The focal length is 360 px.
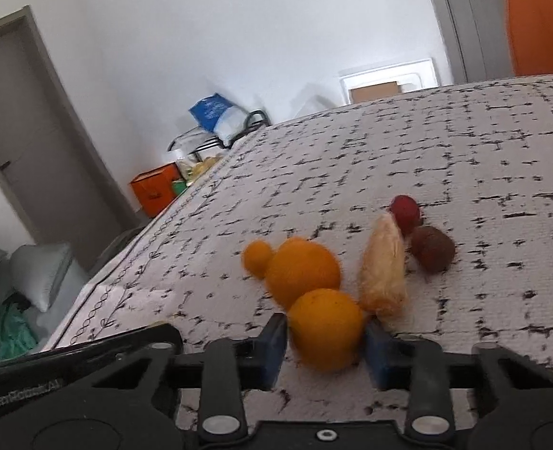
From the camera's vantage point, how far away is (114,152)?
100.88 inches

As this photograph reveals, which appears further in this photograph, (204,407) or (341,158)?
(341,158)

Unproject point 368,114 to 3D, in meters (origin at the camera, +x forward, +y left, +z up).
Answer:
(0.422, -0.113, 0.139)

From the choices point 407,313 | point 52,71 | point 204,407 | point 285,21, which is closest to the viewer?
point 204,407

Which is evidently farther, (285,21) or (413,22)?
(285,21)

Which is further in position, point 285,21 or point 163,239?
point 285,21

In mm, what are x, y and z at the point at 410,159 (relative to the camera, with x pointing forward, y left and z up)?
(276, -109, 55)

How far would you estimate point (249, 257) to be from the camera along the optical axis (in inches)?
9.35

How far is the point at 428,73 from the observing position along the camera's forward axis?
1.423 meters

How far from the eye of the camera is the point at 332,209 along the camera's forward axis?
26.2 cm

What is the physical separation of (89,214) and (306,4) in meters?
2.076

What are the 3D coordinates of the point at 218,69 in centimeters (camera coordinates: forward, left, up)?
(188.5, 35.1, 87.9)

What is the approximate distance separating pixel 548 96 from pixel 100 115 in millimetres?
2779

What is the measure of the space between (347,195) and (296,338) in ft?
0.515

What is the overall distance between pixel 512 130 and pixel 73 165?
2.745 m

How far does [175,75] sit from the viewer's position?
200.8 centimetres

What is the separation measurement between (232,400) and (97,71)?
273.4 centimetres

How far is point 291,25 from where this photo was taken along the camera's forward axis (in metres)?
1.572

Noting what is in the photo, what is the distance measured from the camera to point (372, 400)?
0.440 feet

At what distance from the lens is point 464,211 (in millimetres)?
203

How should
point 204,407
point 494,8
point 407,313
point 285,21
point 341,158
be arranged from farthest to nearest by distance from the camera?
point 285,21
point 494,8
point 341,158
point 407,313
point 204,407

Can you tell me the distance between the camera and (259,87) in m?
1.859

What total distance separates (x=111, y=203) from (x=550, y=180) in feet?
9.456
